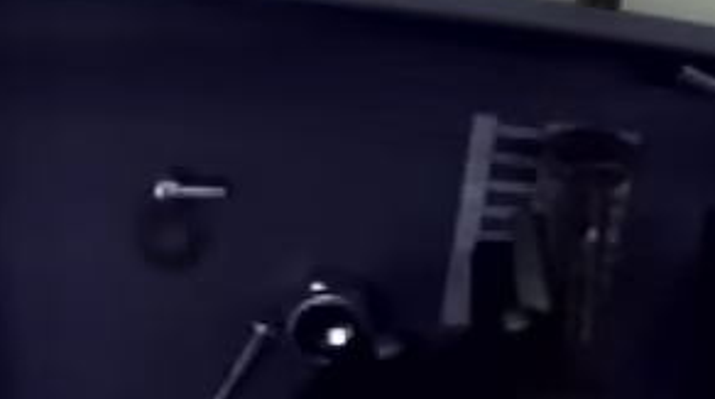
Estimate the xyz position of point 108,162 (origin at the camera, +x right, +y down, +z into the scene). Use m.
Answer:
(-0.054, -0.008, 0.199)

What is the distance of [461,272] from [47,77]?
3.91 inches

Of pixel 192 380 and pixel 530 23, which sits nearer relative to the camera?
pixel 530 23

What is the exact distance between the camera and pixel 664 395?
0.707ft

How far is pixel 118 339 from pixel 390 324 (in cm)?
6.4

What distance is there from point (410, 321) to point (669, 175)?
66 mm

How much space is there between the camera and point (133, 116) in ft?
0.64

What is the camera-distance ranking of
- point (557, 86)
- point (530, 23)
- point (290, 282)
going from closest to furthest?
point (530, 23)
point (557, 86)
point (290, 282)

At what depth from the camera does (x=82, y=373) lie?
221mm

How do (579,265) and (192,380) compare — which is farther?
(192,380)

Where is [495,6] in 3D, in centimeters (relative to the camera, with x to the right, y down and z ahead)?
(2.5, -3.5, 16.6)

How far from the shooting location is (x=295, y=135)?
0.20 m

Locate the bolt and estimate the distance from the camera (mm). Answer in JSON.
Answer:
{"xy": [706, 82], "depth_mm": 180}

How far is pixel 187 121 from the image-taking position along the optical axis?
0.20 m

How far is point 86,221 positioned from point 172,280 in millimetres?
23

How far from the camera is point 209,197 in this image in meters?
0.20

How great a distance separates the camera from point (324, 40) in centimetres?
18.6

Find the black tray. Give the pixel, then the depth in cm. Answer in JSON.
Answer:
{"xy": [40, 307], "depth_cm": 21.4}

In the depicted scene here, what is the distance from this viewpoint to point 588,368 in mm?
212
